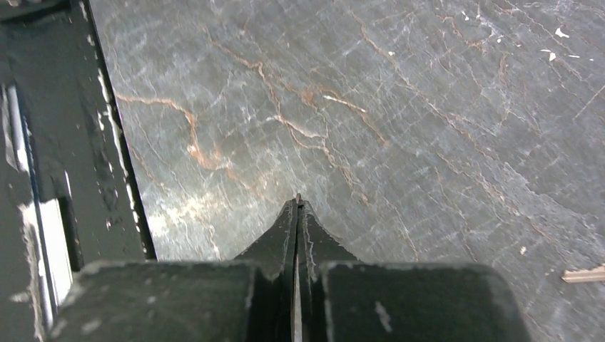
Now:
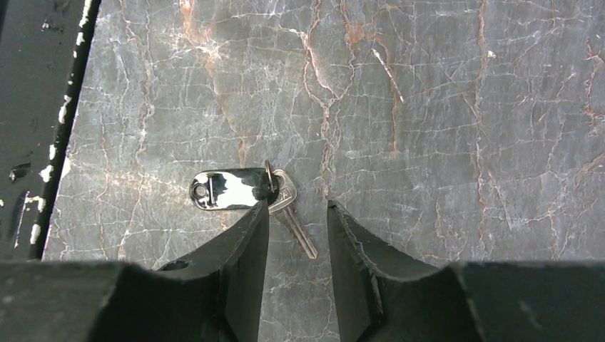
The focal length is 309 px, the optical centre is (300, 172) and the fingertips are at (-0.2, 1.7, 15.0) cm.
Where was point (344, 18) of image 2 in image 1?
[293, 92]
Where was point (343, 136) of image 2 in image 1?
[347, 156]
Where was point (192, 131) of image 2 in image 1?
[248, 222]
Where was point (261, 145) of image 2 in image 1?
[300, 199]
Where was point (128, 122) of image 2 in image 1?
[201, 248]
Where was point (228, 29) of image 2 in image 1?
[229, 144]
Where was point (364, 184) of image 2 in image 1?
[384, 175]
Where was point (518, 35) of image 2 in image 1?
[396, 35]
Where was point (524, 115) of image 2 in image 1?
[440, 70]
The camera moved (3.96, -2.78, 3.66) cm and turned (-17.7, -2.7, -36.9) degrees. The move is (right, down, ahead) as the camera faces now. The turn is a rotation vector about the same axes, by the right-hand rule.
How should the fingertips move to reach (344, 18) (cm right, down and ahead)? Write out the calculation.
Match in image 1: (293, 92)
Lens distortion: small
Corrected for the turn = (293, 92) rotated by (17.7, 2.7, 36.9) degrees = (396, 3)
Shift in x = 396 - 344 = 52 px
Pixels from centre = 396 - 300 = 96 px
Depth = (focal length · move right - pixels from centre · move ahead) / shift = (309 · 3.96 - 96 · 3.66) / 52 = (1223.64 - 351.36) / 52 = 872.28 / 52 = 16.8 cm
Right of the camera = (x - centre x) · depth / focal length = (344 - 300) · 16.8 / 309 = 2.4 cm
Down from the camera = (y - centre y) · depth / focal length = (18 - 172) · 16.8 / 309 = -8.4 cm
From the fingertips = (right, down, depth) - fingertips = (2.4, -8.4, 16.8) - (-0.2, 1.7, 15.0) = (2.6, -10.1, 1.8) cm
Would closing now pinch that exact spot? no
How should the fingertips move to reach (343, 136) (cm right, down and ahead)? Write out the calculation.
Match in image 1: (347, 156)
Lens distortion: small
Corrected for the turn = (347, 156) rotated by (17.7, 2.7, 36.9) degrees = (395, 101)
Shift in x = 395 - 343 = 52 px
Pixels from centre = 395 - 300 = 95 px
Depth = (focal length · move right - pixels from centre · move ahead) / shift = (309 · 3.96 - 95 · 3.66) / 52 = (1223.64 - 347.7) / 52 = 875.94 / 52 = 16.8 cm
Right of the camera = (x - centre x) · depth / focal length = (343 - 300) · 16.8 / 309 = 2.3 cm
Down from the camera = (y - centre y) · depth / focal length = (136 - 172) · 16.8 / 309 = -2.0 cm
From the fingertips = (right, down, depth) - fingertips = (2.3, -2.0, 16.8) - (-0.2, 1.7, 15.0) = (2.5, -3.7, 1.8) cm
Would closing now pinch that exact spot? no
